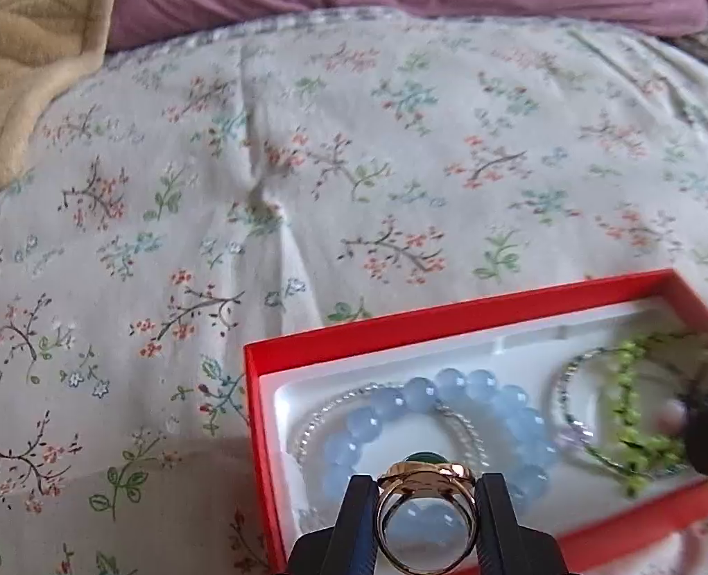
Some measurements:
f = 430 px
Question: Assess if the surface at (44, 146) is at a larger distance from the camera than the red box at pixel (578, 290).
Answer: Yes.

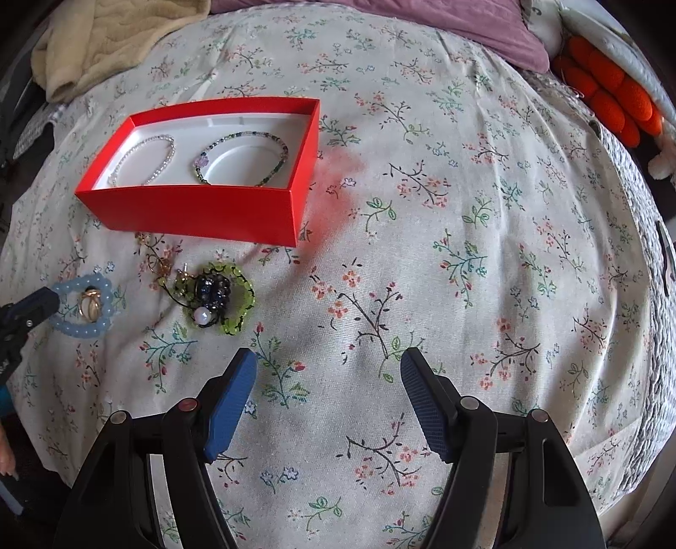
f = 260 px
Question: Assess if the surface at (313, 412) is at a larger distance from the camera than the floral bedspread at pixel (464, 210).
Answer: No.

